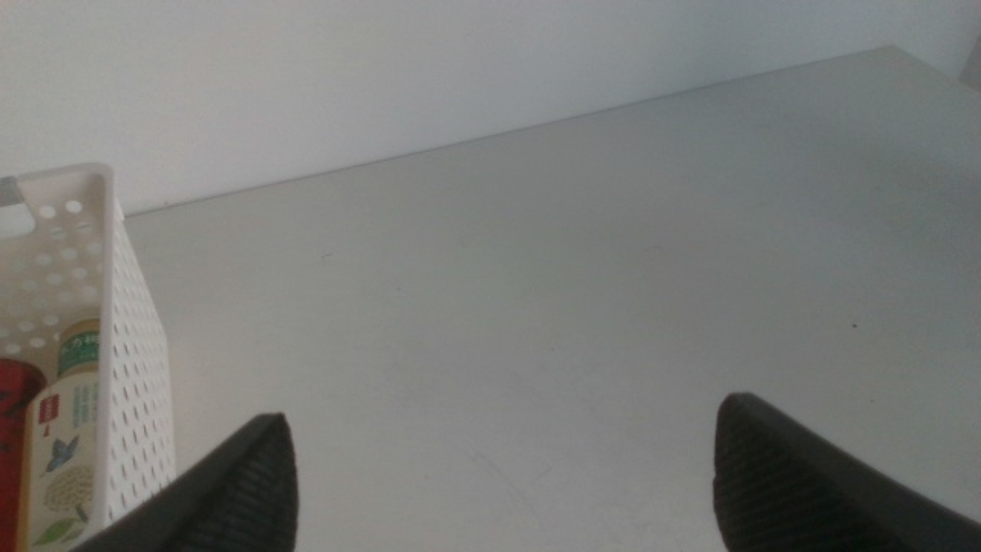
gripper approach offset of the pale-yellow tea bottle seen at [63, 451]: 0.21 metres
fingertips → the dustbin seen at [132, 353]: 0.32 metres
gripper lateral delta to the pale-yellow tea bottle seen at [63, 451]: Left: 0.23 metres
